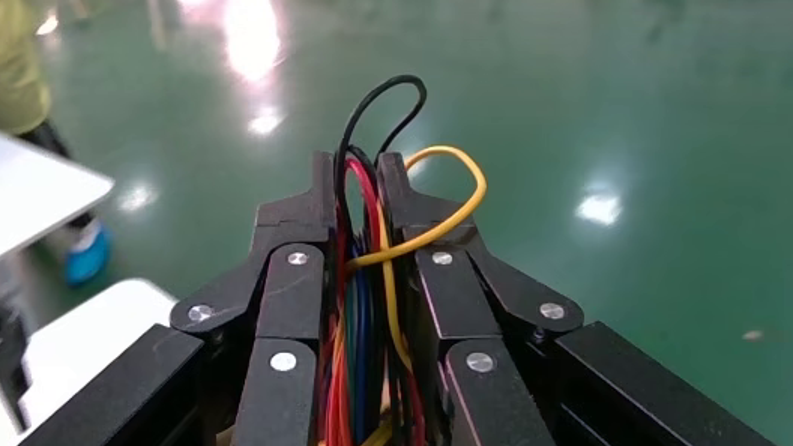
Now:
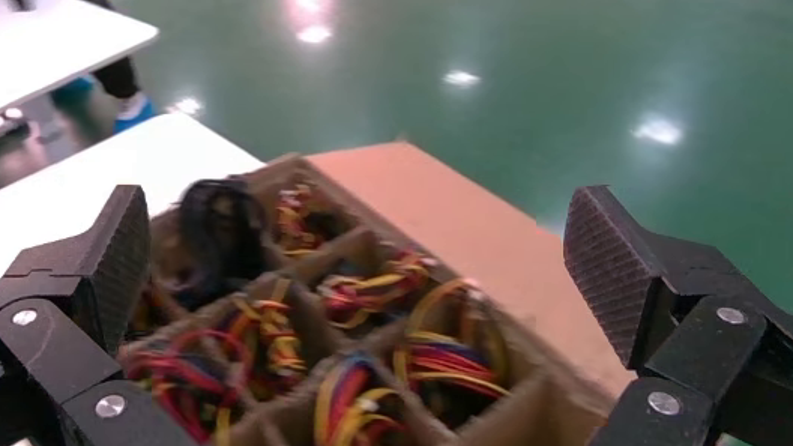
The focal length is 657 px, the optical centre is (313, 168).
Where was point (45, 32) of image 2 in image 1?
[4, 185]
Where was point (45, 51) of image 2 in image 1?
[1, 212]
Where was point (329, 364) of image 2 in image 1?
out of view
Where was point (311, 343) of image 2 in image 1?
out of view
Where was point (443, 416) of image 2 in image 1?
out of view
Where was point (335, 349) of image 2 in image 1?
out of view
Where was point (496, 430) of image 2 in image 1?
out of view
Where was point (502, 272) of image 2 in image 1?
out of view
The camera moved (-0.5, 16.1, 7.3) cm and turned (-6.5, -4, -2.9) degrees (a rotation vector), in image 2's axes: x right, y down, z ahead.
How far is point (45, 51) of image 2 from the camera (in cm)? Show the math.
Same point in image 1: (1, 212)
Lens distortion: small
Corrected for the turn = (1, 212) rotated by (6.5, 4, 2.9) degrees = (56, 123)
Disparity in y = 123 - 51 = 72 px
Pixels from centre = 123 - 168 = -45 px
Depth = (focal length * move down - pixels from centre * move ahead) / disparity = (657 * 16.1 - (-45) * 7.3) / 72 = (10577.7 - (-328.5)) / 72 = 10906.2 / 72 = 151.5 cm
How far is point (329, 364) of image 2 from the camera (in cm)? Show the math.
Same point in image 1: out of view, so can't triangulate
Estimated depth ≈ 42.9 cm
